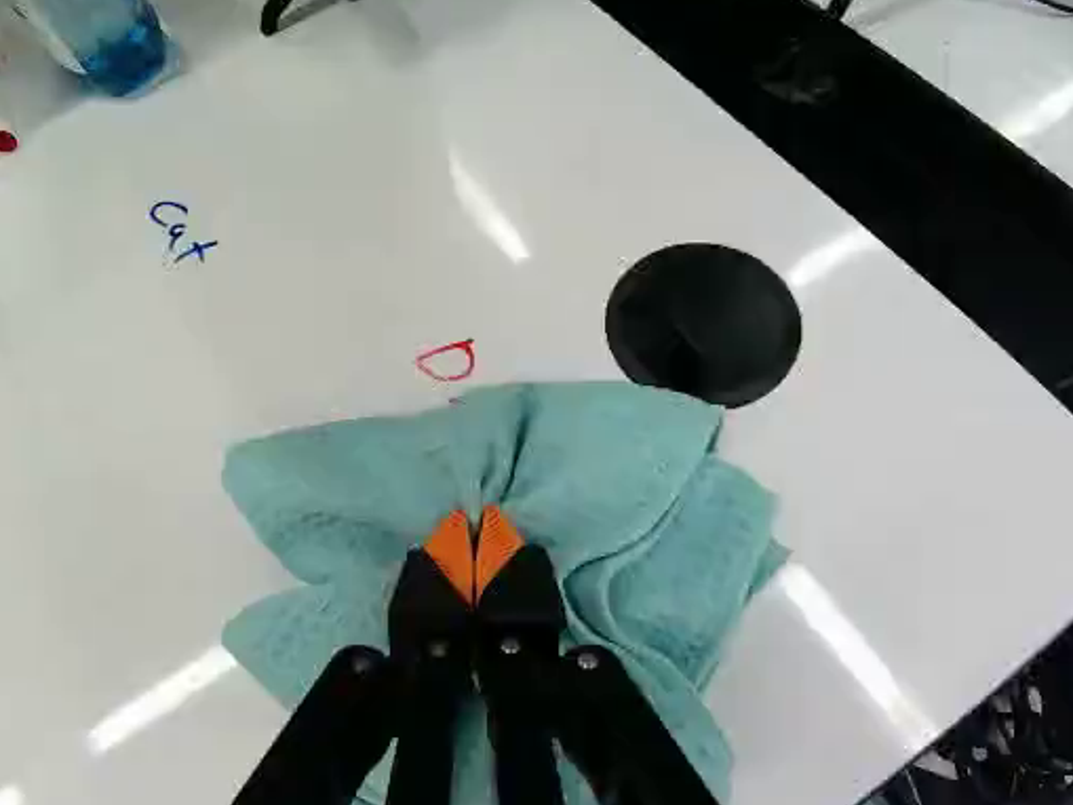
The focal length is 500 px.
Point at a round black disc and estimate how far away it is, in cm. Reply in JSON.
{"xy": [703, 321], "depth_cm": 23.8}
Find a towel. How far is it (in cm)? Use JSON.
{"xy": [618, 487], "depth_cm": 20.1}
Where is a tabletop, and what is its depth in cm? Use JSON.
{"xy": [28, 551], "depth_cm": 25.1}
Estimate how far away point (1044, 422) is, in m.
0.204
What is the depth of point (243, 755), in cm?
20.9
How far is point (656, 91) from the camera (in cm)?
28.2
